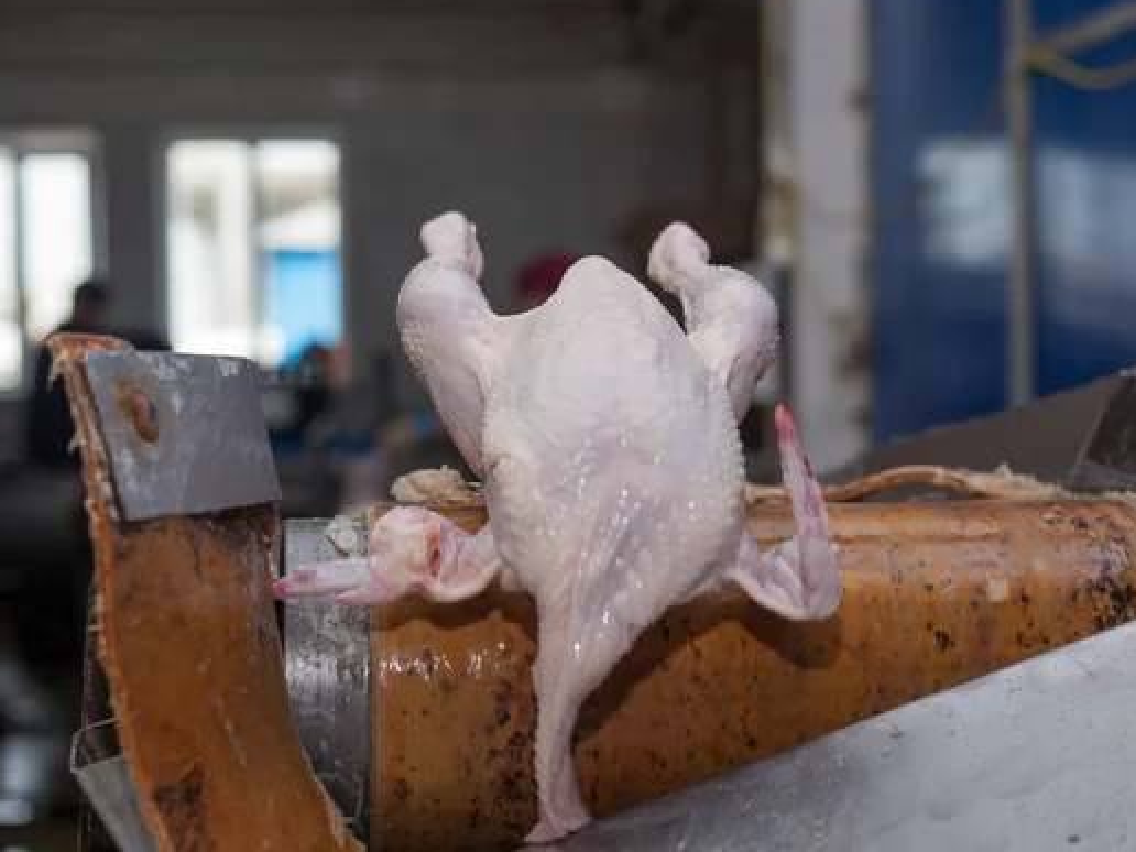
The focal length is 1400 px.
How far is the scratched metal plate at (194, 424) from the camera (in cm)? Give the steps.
Endpoints: (84, 355), (279, 497)
Actual span ≈ 16.4 cm
Span in pixels = sqrt((279 - 84)^2 + (497 - 355)^2) = 241 px
Distance = focal length * actual span / span in pixels = 1400 * 16.4 / 241 = 95.3 cm
